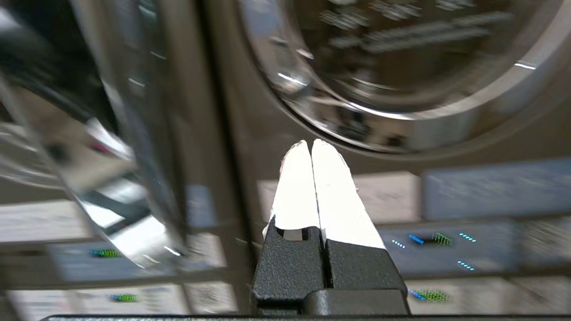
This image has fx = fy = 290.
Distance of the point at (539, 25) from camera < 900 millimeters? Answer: Yes
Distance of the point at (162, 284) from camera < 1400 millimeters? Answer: Yes
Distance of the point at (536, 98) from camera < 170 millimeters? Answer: No
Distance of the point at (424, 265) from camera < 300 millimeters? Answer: No
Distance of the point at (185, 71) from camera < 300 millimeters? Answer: No
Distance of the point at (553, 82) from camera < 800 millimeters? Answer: Yes
